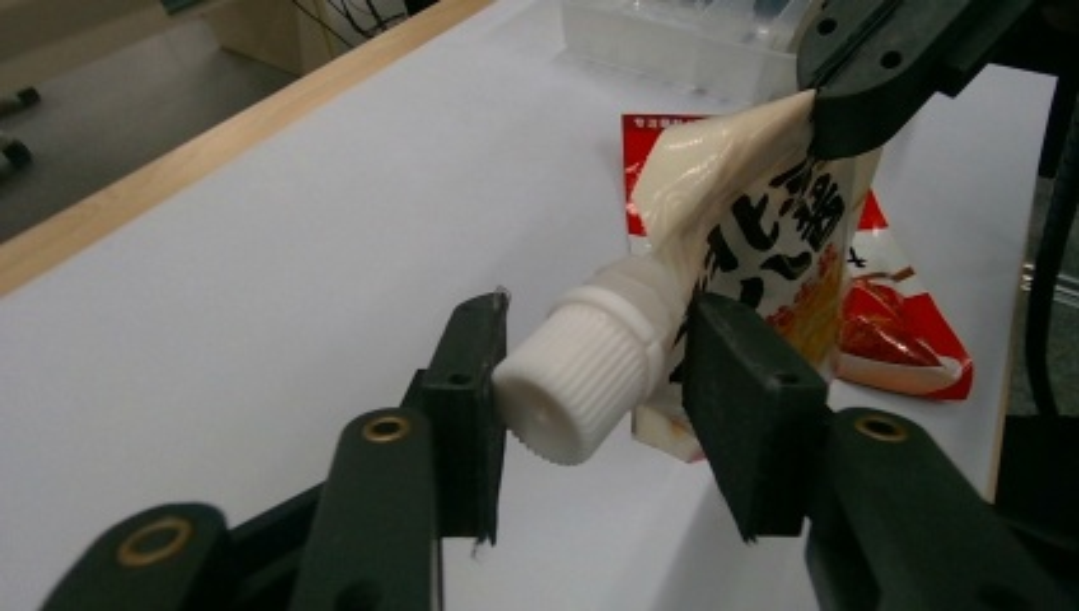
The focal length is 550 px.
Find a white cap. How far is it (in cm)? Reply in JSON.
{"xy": [581, 372], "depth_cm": 7.9}
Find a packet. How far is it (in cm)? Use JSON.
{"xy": [744, 210], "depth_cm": 11.6}
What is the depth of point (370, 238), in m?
0.35
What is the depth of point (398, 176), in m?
0.39
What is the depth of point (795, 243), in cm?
12.8
